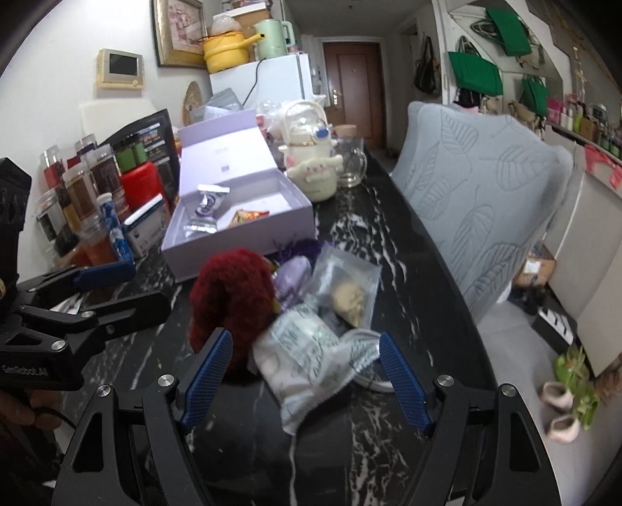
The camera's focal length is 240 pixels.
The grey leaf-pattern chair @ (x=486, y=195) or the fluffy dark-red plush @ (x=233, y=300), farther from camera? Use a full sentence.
Of the grey leaf-pattern chair @ (x=486, y=195) and the fluffy dark-red plush @ (x=233, y=300), the one with the larger depth is the grey leaf-pattern chair.
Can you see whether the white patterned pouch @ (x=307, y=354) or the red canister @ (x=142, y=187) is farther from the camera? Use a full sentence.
In terms of distance to the camera, between the white patterned pouch @ (x=307, y=354) and the red canister @ (x=142, y=187) the larger belongs to the red canister.
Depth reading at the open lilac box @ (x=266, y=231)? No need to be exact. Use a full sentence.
As far as I can tell, the open lilac box @ (x=266, y=231) is 32cm from the camera.
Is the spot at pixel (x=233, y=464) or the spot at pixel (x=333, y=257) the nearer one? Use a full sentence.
Of the spot at pixel (x=233, y=464) and the spot at pixel (x=333, y=257), the camera is closer to the spot at pixel (x=233, y=464).
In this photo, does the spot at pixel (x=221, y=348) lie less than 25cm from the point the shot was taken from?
Yes
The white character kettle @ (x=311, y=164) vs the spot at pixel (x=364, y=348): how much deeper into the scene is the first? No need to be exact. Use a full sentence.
The depth of the white character kettle @ (x=311, y=164) exceeds that of the spot at pixel (x=364, y=348) by 22cm.
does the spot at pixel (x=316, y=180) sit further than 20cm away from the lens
Yes
